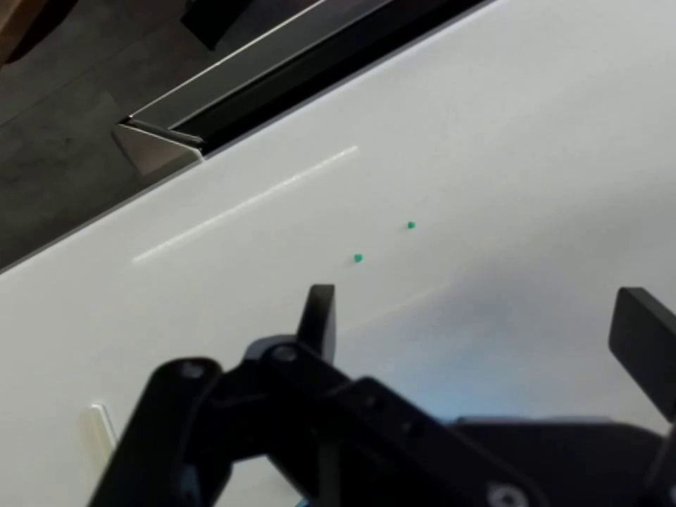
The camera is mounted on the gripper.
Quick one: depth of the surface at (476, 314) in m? Around 0.294 metres
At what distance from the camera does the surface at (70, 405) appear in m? Around 0.349 metres
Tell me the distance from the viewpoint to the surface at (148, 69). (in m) Around 1.141 metres
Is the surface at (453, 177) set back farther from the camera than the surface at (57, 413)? Nope
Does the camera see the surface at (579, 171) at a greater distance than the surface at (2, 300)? Nope
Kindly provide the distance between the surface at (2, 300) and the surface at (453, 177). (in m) Around 0.274 metres
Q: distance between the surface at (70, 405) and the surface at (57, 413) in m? Around 0.013 metres
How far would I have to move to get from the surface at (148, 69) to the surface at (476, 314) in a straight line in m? Around 1.066 metres
